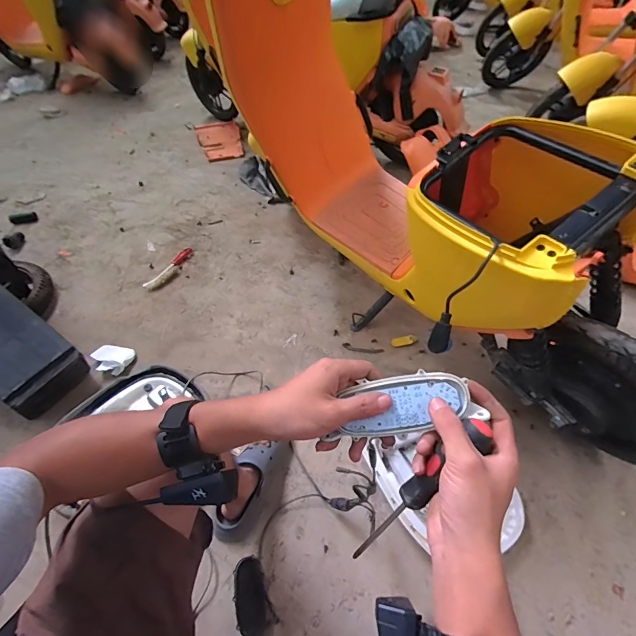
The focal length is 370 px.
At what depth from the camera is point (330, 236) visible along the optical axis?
1040 mm

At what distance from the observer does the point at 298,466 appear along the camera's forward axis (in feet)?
2.760

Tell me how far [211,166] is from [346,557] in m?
1.564

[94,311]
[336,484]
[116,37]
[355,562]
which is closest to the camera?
[355,562]

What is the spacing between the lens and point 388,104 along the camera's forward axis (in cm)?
149.1

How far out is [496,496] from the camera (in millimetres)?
287

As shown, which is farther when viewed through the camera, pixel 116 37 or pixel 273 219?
pixel 116 37

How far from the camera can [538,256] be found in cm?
51.2

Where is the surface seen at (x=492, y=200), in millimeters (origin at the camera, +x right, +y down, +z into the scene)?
(371, -248, 818)

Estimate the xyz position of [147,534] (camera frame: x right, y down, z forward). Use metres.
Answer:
(-0.188, 0.238, 0.389)

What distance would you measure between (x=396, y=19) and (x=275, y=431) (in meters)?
1.483

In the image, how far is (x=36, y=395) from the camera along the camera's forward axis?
2.630 ft

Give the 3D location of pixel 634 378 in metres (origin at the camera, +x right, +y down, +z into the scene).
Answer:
(0.516, 0.100, 0.623)

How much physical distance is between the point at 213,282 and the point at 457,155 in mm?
821

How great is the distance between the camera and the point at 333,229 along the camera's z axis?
1.046 m

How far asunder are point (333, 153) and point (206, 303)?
57.9cm

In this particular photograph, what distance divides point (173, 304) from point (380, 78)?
3.596ft

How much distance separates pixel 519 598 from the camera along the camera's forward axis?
686mm

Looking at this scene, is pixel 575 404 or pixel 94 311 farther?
pixel 94 311

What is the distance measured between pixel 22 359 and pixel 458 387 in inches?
35.01

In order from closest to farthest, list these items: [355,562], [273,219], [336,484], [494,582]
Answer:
[494,582]
[355,562]
[336,484]
[273,219]

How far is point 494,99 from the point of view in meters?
2.258
